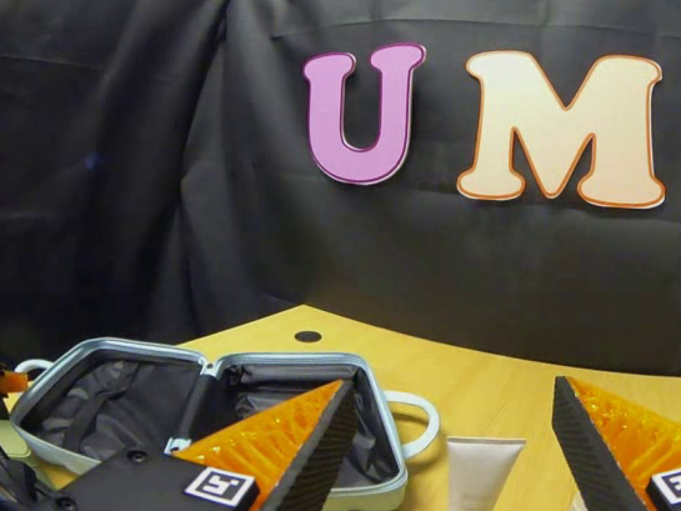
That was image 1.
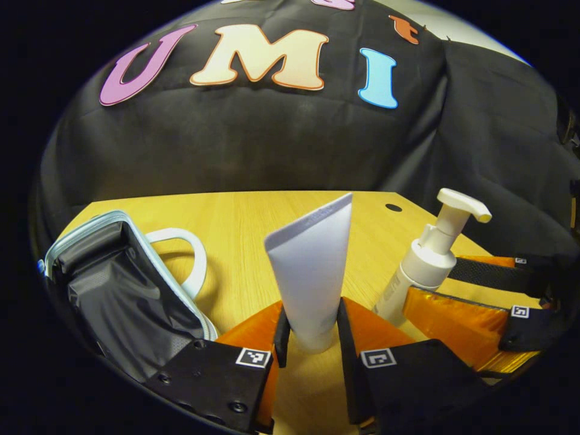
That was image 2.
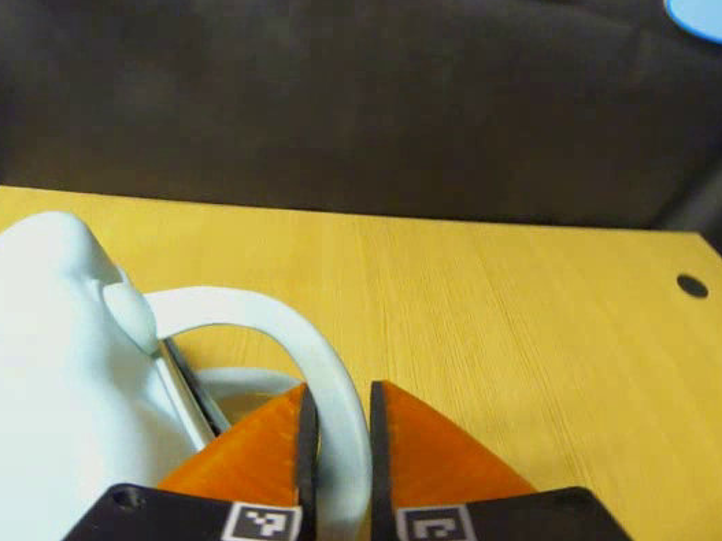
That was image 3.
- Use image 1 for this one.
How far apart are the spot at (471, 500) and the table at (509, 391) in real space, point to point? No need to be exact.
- approximately 0.32 meters
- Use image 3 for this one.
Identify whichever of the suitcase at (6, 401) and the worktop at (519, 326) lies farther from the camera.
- the worktop
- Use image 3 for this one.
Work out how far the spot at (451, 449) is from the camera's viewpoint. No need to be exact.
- approximately 0.10 meters
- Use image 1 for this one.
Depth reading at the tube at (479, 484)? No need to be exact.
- approximately 0.27 meters
